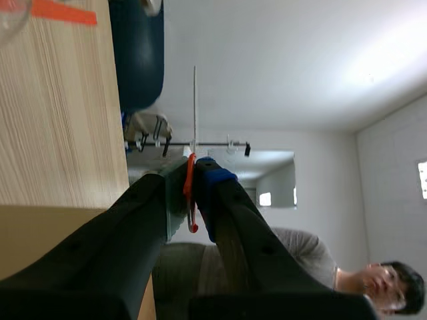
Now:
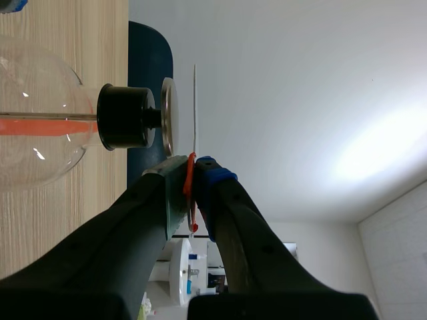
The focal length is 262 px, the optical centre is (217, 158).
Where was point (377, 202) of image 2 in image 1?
[380, 112]
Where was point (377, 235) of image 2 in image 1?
[374, 145]
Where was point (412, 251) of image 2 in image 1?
[404, 160]
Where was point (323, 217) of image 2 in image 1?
[323, 126]
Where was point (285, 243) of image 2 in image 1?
[283, 151]
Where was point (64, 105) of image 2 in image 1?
out of view
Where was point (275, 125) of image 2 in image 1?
[282, 23]
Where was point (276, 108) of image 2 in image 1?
[285, 1]
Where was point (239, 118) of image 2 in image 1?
[241, 14]
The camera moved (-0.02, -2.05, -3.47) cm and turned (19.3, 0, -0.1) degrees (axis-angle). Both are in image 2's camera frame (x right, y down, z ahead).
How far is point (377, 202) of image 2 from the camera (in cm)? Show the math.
Same point in image 1: (380, 112)
Lens distortion: small
With the camera's turn undone = (380, 112) rotated by (-19.3, 0, 0.1) degrees = (380, 201)
Parallax in x = 380 - 377 = 3 px, too small to triangulate
Depth by eye: about 206.4 cm
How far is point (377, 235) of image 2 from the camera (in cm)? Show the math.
Same point in image 1: (374, 145)
Lens distortion: small
With the camera's turn undone = (374, 145) rotated by (-19.3, 0, 0.1) degrees = (380, 236)
Parallax in x = 380 - 377 = 3 px, too small to triangulate
Depth by eye: about 218.6 cm
